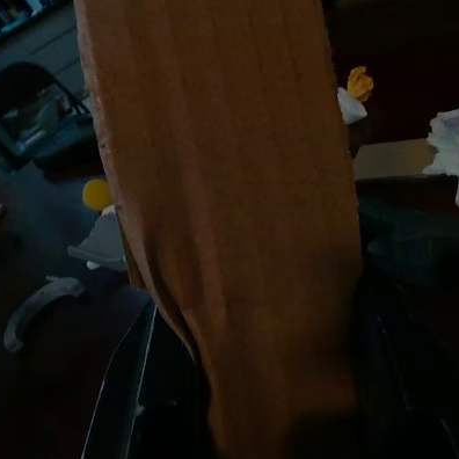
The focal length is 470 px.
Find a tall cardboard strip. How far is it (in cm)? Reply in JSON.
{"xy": [204, 51], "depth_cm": 7.6}
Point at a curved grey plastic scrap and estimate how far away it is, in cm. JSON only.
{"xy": [58, 289], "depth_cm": 36.5}
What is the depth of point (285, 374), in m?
0.079
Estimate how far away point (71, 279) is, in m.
0.372
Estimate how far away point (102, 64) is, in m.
0.072
